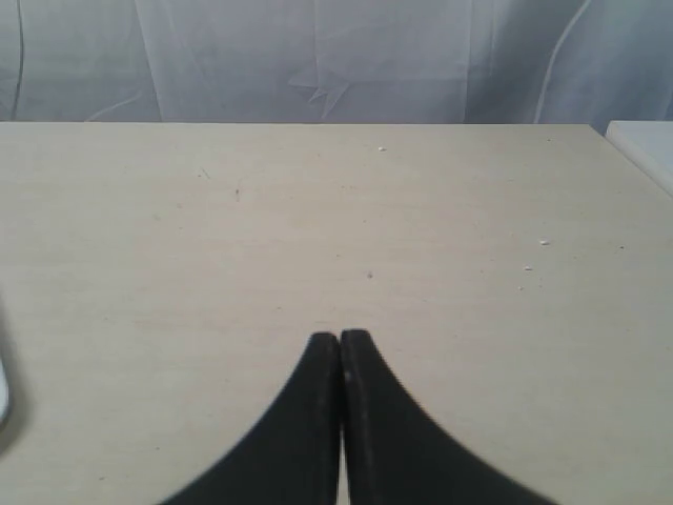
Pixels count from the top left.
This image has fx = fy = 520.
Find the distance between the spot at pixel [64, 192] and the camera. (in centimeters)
About 53.4 centimeters from the camera.

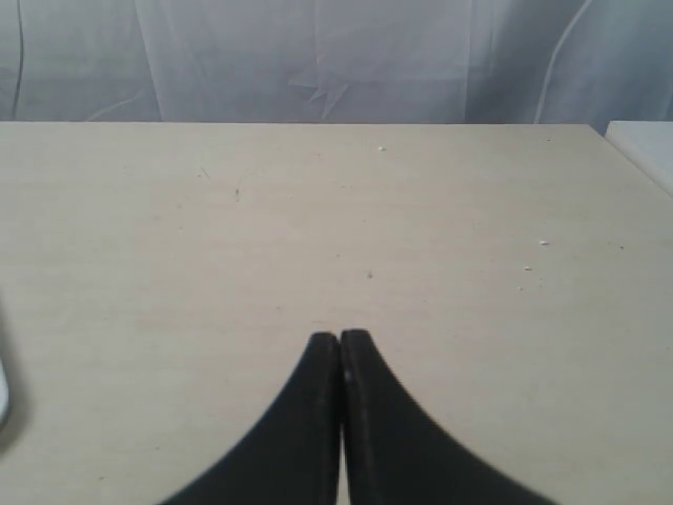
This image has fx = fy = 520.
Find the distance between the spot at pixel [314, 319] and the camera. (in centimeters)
About 38.3 centimeters from the camera.

